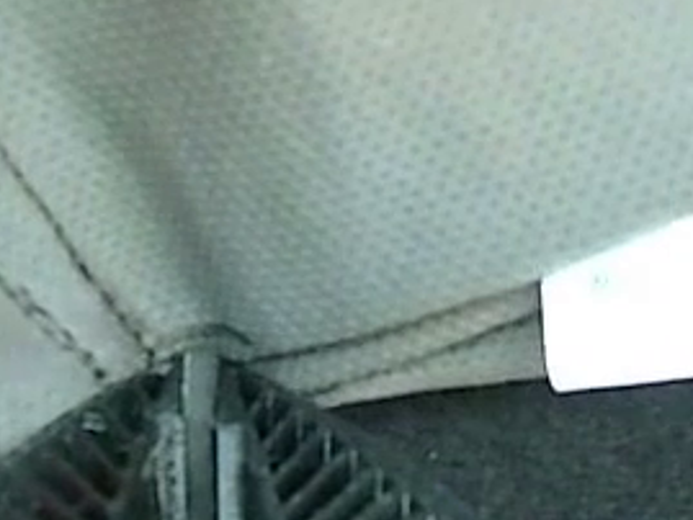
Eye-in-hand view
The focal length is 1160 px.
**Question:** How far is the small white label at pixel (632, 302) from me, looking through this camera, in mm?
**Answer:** roughly 154 mm

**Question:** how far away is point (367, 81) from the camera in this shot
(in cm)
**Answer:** roughly 14.1 cm

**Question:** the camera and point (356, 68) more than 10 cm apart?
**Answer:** yes

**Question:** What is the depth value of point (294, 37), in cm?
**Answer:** roughly 13.9 cm

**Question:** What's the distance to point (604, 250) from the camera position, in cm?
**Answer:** roughly 14.9 cm

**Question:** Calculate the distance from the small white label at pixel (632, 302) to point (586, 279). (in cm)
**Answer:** roughly 0.7 cm

